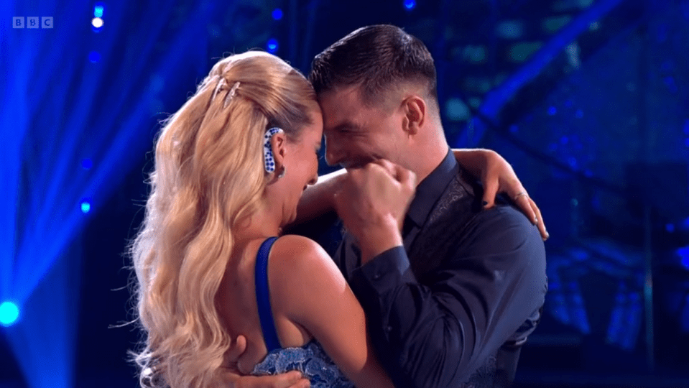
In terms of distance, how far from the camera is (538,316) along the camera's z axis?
3400mm

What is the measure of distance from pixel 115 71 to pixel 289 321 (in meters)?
6.39

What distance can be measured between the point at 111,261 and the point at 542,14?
10.4 feet

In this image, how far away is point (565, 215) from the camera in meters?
9.10

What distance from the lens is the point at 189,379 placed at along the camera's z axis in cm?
287

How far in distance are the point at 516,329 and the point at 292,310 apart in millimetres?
634

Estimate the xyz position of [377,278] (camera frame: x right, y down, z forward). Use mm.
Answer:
(61, 157, 2687)

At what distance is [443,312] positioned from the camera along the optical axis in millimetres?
2695

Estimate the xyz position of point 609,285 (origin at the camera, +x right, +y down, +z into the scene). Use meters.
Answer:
(1.67, 0.58, 9.11)

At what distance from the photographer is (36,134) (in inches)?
345

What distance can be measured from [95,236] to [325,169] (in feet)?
4.99

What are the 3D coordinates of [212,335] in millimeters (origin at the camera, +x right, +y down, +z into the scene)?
(-257, 274, 2811)

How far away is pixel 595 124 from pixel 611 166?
0.92ft

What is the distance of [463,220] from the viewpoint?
10.6 ft

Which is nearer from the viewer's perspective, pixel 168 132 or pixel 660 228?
pixel 168 132

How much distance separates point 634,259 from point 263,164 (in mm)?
6498

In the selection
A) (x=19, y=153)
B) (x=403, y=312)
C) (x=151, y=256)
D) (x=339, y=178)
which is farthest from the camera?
(x=19, y=153)

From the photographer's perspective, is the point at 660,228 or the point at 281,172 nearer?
the point at 281,172

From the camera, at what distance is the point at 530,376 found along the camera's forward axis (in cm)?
869

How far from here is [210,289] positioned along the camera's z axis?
2758 mm

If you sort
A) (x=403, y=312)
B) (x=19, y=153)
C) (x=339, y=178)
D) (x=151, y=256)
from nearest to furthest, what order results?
(x=403, y=312), (x=151, y=256), (x=339, y=178), (x=19, y=153)

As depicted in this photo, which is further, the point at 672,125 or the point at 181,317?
the point at 672,125

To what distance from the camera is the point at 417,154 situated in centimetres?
342
